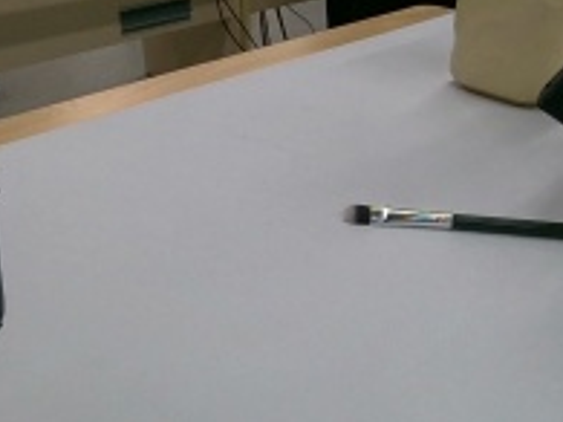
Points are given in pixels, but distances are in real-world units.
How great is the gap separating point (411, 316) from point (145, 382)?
11.2 cm

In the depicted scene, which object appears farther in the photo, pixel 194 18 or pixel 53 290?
pixel 194 18

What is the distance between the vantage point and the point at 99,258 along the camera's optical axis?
30.2 cm

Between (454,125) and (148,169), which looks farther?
(454,125)

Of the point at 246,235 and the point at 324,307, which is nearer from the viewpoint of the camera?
the point at 324,307

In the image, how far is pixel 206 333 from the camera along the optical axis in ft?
0.853

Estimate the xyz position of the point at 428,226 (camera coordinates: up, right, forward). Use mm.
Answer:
(-8, 74, 328)

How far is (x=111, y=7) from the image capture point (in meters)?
1.485

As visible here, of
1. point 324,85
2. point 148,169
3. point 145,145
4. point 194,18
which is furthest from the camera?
point 194,18

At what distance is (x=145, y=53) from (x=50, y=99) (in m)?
0.381

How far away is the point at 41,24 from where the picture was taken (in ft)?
4.569

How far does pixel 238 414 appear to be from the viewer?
225mm

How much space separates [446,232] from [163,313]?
147 millimetres

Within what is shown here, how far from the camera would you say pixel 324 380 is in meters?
0.240

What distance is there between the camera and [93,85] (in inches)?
84.75

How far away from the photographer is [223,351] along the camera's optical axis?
25.2 centimetres

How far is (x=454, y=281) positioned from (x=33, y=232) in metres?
0.209

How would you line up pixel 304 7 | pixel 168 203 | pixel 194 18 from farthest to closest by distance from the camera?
pixel 304 7 > pixel 194 18 > pixel 168 203

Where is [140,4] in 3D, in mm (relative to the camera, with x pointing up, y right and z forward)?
(523, -360, 1532)

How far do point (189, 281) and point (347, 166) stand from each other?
0.139 metres

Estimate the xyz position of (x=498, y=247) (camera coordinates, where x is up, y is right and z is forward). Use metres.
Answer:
(-0.017, 0.103, 0.313)

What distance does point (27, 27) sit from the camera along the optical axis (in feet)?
4.511

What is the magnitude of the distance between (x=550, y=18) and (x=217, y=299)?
296 mm
